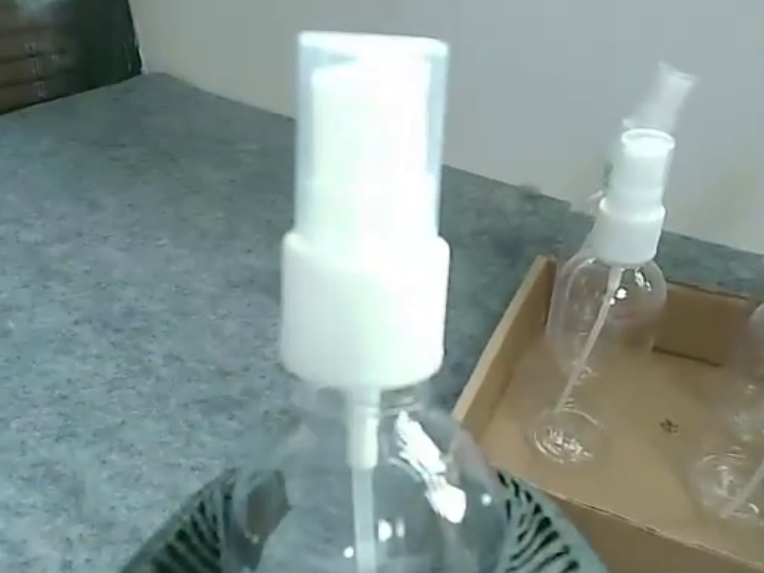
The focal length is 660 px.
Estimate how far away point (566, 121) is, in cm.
45.7
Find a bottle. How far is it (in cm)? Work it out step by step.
Pixel: (610, 289)
Opposite edges: (555, 280), (661, 311)
Span in pixels = √((661 - 555)² + (311 - 280)²) = 110 px
Actual span ≈ 4.1 cm
Distance = focal length · actual span / span in pixels = 660 · 4.1 / 110 = 24.6 cm
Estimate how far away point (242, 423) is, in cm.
30.9
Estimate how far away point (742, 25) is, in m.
0.366
